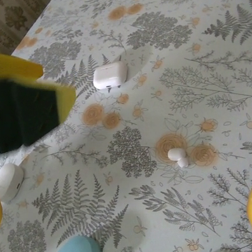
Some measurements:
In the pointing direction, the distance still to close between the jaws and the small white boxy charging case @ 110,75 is 0.318 meters.
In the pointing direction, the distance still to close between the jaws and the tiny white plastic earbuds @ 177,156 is 0.173 meters.
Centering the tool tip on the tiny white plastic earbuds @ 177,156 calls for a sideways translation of 0.066 meters to the right.
